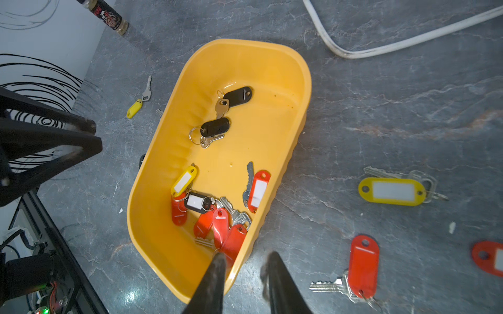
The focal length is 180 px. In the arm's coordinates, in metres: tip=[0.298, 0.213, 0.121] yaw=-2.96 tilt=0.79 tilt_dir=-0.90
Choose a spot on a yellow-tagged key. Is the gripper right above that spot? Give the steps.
Yellow-tagged key: pixel (378, 190)
Where the gripper would land: (291, 227)
Offset right in the image ~ 0.083 m
Offset up in the image ~ 0.037 m
Image right, in the arm's axes = (cos(yaw), sin(yaw)) = (cos(-2.96), sin(-2.96)) = (-0.984, -0.181)
Image up, in the arm's axes = (-sin(yaw), cos(yaw)) = (0.181, -0.984)
Move = offset right * image right + offset up * image up = 0.083 * (-0.984, -0.181) + 0.037 * (0.181, -0.984) = (-0.075, -0.051) m
New position = tip + move = (0.298, 0.213) + (-0.075, -0.051) = (0.223, 0.162) m
Length of the move = sqrt((-0.075)**2 + (-0.051)**2) = 0.091 m
Lined up (within 0.02 m)? 0.091 >= 0.02, so no
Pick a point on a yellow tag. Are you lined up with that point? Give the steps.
Yellow tag: pixel (135, 108)
Where the gripper would land: (291, 227)
Offset right in the image ~ -0.304 m
Offset up in the image ~ 0.192 m
Image right, in the arm's axes = (cos(yaw), sin(yaw)) = (cos(-2.96), sin(-2.96)) = (-0.984, -0.181)
Image up, in the arm's axes = (-sin(yaw), cos(yaw)) = (0.181, -0.984)
Move = offset right * image right + offset up * image up = -0.304 * (-0.984, -0.181) + 0.192 * (0.181, -0.984) = (0.334, -0.134) m
New position = tip + move = (0.298, 0.213) + (0.334, -0.134) = (0.632, 0.079) m
Length of the move = sqrt(0.334**2 + (-0.134)**2) = 0.360 m
Lined up (within 0.02 m)? 0.360 >= 0.02, so no
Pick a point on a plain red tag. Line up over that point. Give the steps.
Plain red tag: pixel (364, 257)
Where the gripper would land: (291, 227)
Offset right in the image ~ 0.065 m
Offset up in the image ~ -0.020 m
Image right, in the arm's axes = (cos(yaw), sin(yaw)) = (cos(-2.96), sin(-2.96)) = (-0.984, -0.181)
Image up, in the arm's axes = (-sin(yaw), cos(yaw)) = (0.181, -0.984)
Move = offset right * image right + offset up * image up = 0.065 * (-0.984, -0.181) + (-0.020) * (0.181, -0.984) = (-0.068, 0.008) m
New position = tip + move = (0.298, 0.213) + (-0.068, 0.008) = (0.230, 0.221) m
Length of the move = sqrt((-0.068)**2 + 0.008**2) = 0.068 m
Already lined up (within 0.02 m)? 0.068 >= 0.02, so no
